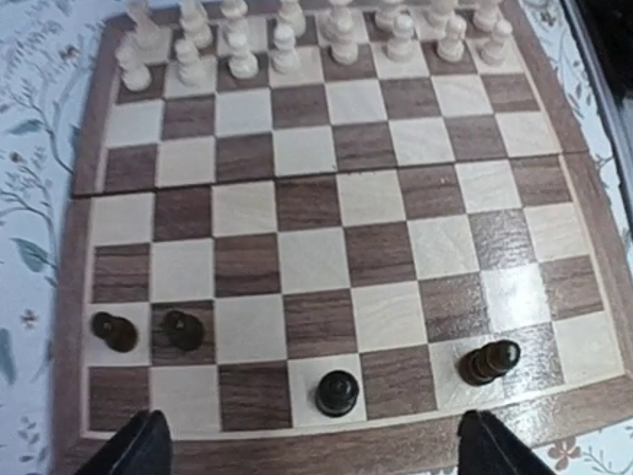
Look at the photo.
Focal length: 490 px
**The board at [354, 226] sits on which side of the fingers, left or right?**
Looks like right.

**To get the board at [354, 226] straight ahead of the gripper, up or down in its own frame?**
Go down.

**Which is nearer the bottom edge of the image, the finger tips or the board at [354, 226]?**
The finger tips are closer to the bottom edge than the board at [354, 226].

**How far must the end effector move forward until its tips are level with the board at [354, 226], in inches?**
Around 5.4 inches to go.

